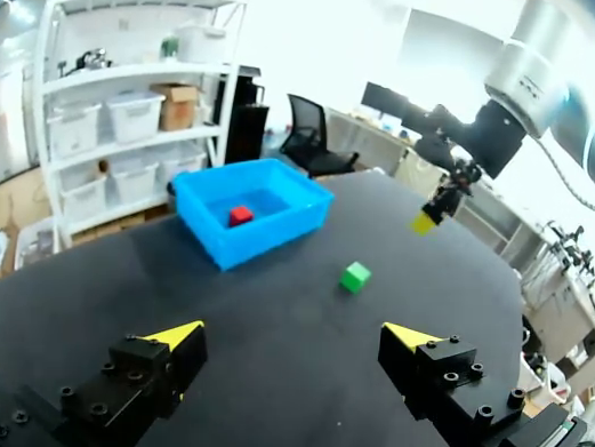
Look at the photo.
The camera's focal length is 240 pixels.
the green cube at (353, 277) distance from the box at (216, 245):
8 inches
measured depth of the box at (216, 245):
12 inches
extra depth of the point at (368, 37) over the point at (437, 207):
87 inches
